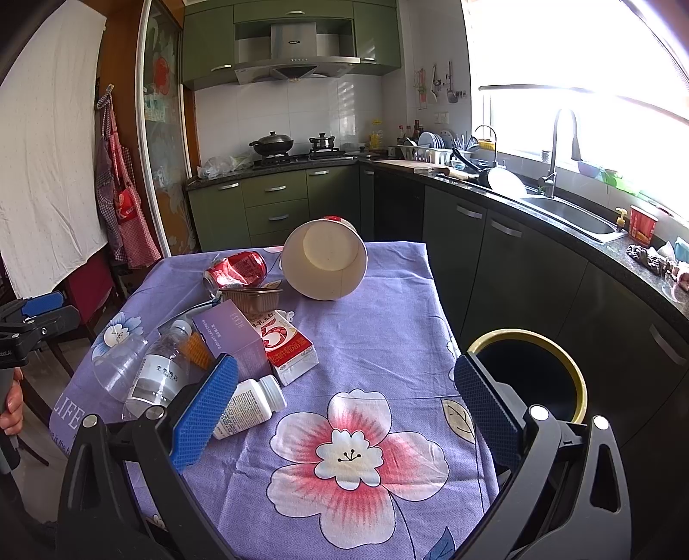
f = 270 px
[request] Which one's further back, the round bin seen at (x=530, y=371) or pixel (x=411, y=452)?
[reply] the round bin seen at (x=530, y=371)
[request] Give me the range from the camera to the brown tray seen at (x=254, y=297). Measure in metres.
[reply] about 0.326 m
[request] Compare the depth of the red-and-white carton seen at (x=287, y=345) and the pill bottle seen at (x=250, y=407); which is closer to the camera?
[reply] the pill bottle
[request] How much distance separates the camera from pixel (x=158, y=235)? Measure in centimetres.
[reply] about 112.7 cm
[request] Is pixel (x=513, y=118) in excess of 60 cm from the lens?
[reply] yes
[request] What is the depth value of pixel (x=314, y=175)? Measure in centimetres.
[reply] about 178.4 cm
